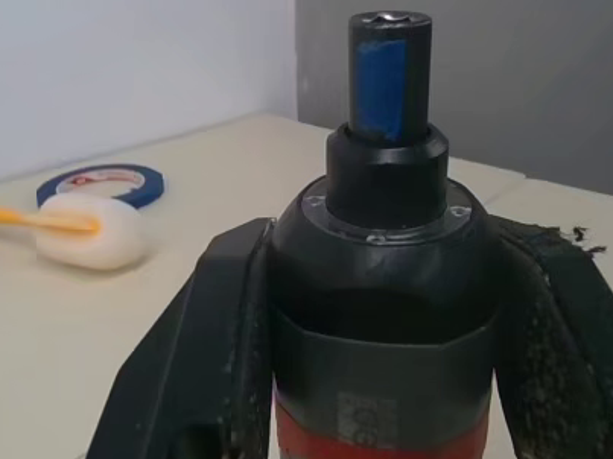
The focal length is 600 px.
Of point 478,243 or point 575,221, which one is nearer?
point 478,243

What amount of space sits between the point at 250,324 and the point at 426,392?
0.03 m

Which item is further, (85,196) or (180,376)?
(85,196)

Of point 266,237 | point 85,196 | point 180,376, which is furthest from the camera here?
point 85,196

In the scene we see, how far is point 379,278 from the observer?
74 mm

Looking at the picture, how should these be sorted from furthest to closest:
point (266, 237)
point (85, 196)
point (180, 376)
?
1. point (85, 196)
2. point (266, 237)
3. point (180, 376)

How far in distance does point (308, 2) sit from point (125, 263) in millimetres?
542

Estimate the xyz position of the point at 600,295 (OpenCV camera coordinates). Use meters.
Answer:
(0.034, 0.008, 0.069)

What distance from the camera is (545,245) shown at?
3.09 inches

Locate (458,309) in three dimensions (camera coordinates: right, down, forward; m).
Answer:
(0.019, 0.010, 0.075)

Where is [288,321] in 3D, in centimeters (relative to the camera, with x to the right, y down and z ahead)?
(-0.2, 1.2, 8.1)

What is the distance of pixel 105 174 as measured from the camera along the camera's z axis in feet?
2.00

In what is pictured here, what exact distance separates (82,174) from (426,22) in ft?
1.95

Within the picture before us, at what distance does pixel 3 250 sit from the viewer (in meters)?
0.47

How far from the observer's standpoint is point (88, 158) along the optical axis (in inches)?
26.60

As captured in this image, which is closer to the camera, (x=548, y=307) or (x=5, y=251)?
(x=548, y=307)

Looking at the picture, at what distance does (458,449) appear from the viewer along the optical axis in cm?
8.5

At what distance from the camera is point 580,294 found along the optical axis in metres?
0.07

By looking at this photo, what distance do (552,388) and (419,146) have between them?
33 millimetres

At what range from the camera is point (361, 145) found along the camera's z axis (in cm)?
7.6

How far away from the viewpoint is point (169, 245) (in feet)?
1.54

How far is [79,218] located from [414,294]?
38.4cm
